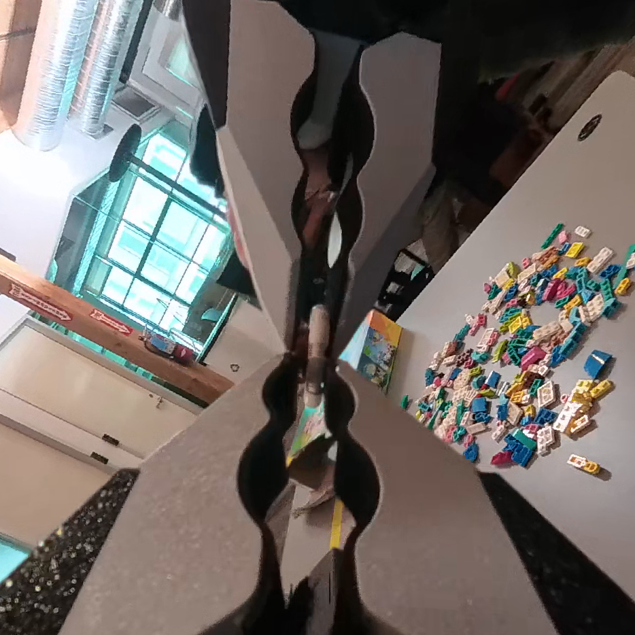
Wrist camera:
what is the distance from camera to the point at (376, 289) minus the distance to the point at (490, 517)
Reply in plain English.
Taking the point at (490, 517) as the reference, the point at (376, 289) is farther away by 3.2 inches.

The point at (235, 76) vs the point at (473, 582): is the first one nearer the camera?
no

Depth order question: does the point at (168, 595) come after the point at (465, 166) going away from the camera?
no

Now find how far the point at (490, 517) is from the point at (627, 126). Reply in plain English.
Measured in 3D, the distance from the point at (627, 126) to the point at (490, 517) is 27.6 inches.

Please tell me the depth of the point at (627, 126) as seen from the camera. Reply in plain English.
Looking through the camera, the point at (627, 126) is about 26.2 inches away.

